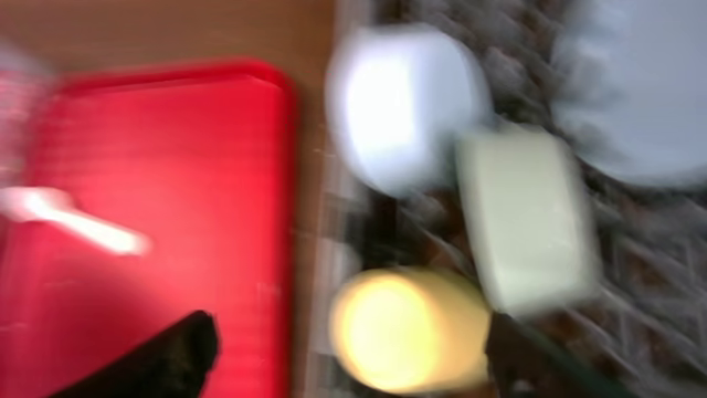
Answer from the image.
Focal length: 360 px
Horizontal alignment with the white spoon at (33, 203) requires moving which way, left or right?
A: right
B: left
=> B
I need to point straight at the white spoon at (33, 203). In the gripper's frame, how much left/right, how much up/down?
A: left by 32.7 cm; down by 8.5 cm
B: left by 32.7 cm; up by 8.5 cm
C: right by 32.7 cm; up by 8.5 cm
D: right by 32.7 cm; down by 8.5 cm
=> A
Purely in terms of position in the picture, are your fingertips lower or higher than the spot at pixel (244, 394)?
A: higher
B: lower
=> A
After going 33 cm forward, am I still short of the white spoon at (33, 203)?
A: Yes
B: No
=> B
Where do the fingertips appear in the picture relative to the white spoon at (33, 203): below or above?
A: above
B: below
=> B
